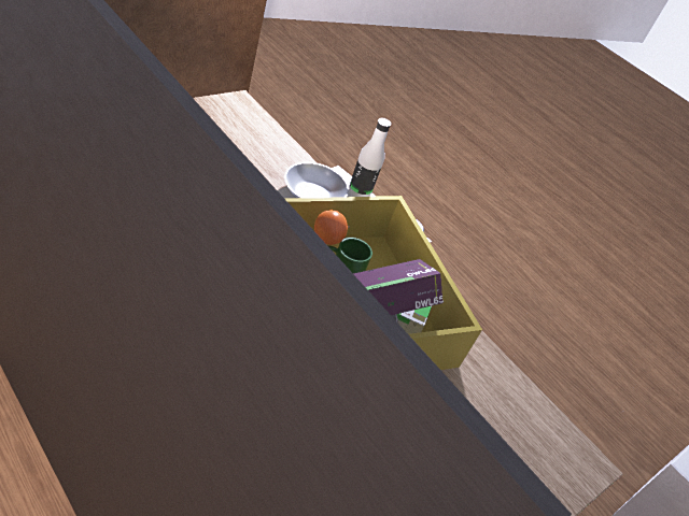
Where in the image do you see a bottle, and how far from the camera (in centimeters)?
(369, 162), 161.6 centimeters

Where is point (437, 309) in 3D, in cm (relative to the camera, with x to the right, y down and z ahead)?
(19.6, 10.8, 144.7)

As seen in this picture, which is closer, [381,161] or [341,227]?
[341,227]

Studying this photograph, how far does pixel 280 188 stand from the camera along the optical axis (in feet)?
5.496

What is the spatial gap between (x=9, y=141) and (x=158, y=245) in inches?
24.54

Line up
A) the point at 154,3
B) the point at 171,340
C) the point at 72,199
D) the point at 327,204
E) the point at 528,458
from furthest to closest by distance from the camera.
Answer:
1. the point at 154,3
2. the point at 327,204
3. the point at 528,458
4. the point at 72,199
5. the point at 171,340

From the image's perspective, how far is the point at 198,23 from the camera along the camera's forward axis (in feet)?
5.602

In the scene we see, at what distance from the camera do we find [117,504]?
1.471 metres

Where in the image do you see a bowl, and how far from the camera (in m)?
[314,181], 1.720 m

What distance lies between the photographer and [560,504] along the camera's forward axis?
1.719ft

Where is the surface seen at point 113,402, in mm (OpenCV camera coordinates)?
(-433, 271, 1290)

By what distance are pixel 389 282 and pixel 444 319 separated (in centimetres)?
21.9

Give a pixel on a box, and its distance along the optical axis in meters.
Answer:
(404, 286), 1.264 meters

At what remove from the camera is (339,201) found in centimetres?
150.4

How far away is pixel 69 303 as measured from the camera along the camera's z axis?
52.60 inches

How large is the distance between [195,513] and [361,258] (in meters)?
0.617

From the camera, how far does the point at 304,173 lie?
5.617 ft

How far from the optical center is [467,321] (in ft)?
4.434

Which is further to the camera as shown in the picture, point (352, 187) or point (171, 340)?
point (352, 187)

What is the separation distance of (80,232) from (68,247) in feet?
0.305
